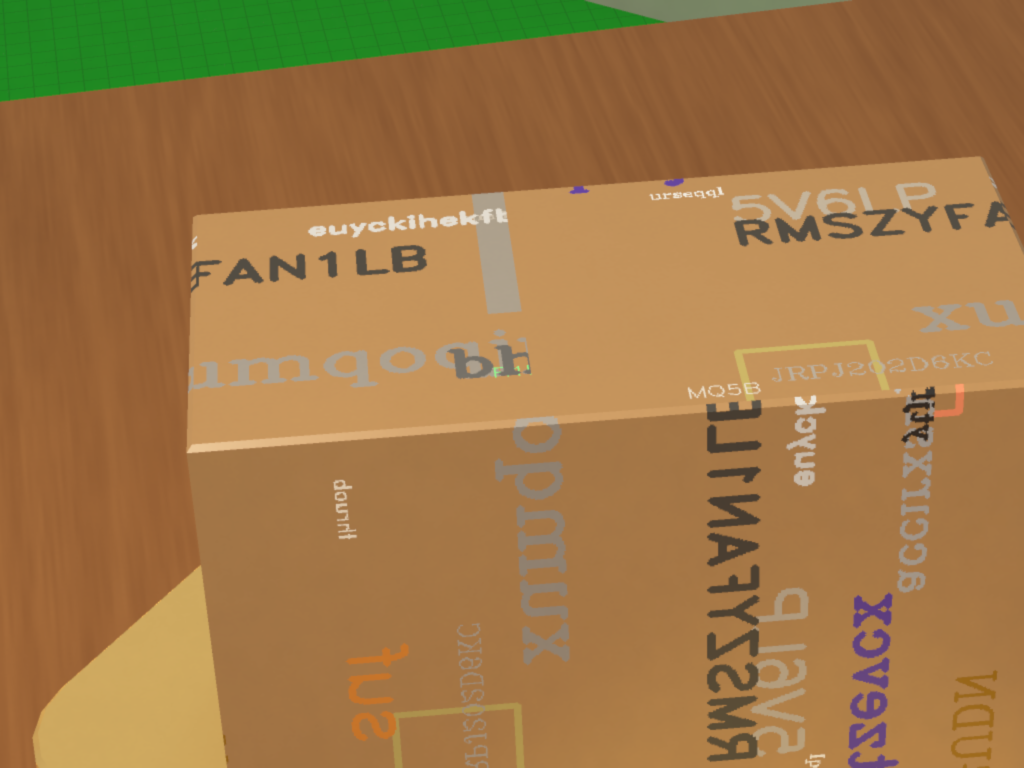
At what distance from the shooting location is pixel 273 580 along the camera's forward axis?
39.4 centimetres

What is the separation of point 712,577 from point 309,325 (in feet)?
0.224

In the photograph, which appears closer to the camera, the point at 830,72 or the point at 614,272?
the point at 614,272

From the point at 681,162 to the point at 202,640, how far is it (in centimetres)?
28.8

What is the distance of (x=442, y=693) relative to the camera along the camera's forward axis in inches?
16.08

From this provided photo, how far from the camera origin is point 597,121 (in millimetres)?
752

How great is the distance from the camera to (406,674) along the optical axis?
1.331 feet

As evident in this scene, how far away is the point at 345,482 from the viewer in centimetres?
38.6

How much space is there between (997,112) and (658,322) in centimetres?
36.7

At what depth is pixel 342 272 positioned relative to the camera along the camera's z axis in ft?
1.366

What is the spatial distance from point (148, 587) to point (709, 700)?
20.8cm

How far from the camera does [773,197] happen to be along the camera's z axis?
1.409 ft

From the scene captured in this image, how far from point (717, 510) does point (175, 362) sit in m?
0.291

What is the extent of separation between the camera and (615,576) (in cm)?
39.9

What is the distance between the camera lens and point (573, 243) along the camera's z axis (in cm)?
42.1

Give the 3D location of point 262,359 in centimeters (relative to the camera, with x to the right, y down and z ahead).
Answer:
(-3.5, -0.3, 39.8)

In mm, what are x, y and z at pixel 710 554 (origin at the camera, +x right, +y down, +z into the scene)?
(28, 24, 398)

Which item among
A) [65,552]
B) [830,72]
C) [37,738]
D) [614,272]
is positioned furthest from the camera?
[830,72]

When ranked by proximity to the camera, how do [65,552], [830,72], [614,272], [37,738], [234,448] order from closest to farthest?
[234,448]
[614,272]
[37,738]
[65,552]
[830,72]

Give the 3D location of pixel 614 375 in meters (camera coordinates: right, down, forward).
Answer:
(0.014, -0.001, 0.391)

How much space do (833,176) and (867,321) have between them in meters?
0.041

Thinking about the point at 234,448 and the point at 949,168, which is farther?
the point at 949,168

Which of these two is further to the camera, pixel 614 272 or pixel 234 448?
pixel 614 272
